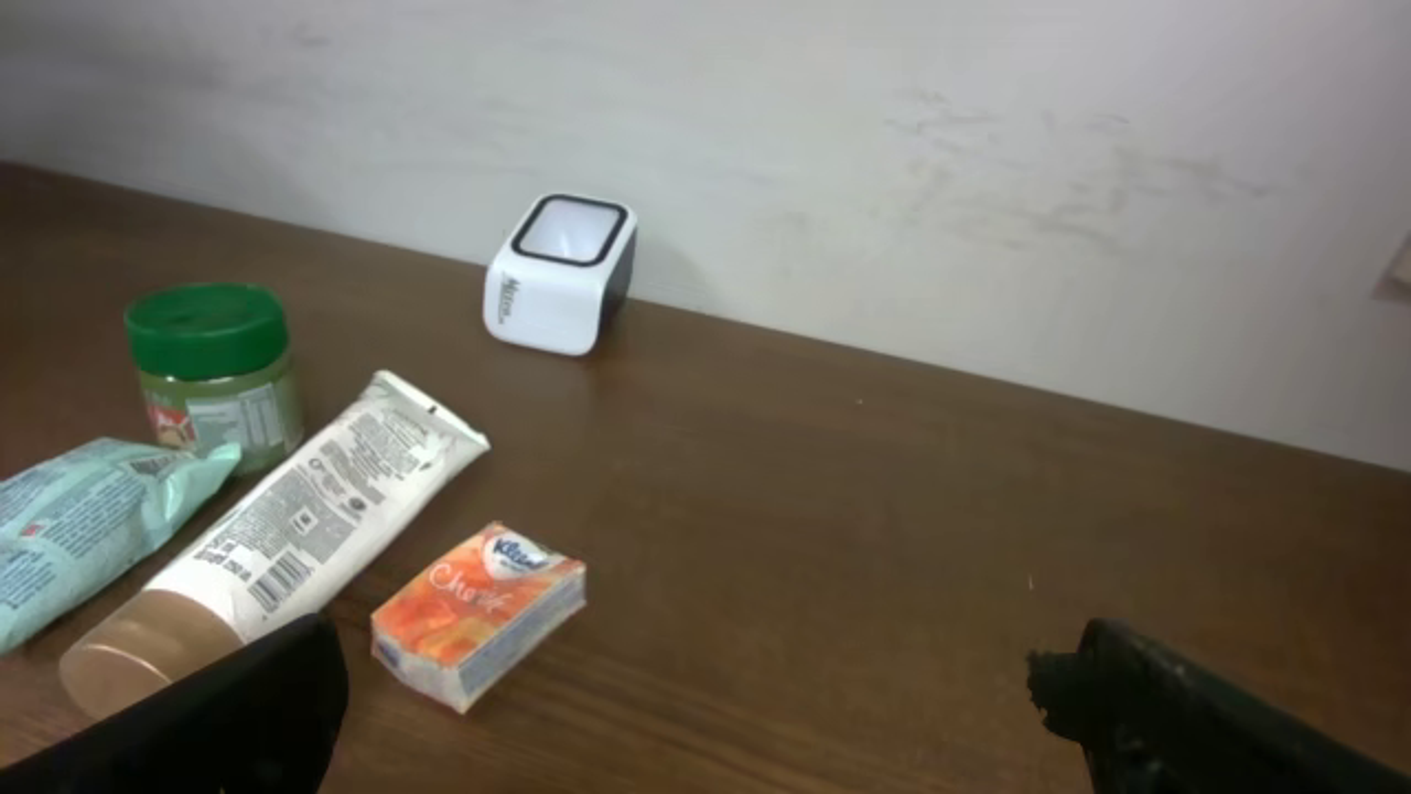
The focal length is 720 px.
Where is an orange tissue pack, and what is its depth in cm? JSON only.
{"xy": [481, 605], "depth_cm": 28.5}
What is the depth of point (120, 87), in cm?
69.4
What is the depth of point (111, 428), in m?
0.395
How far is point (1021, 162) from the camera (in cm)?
52.1
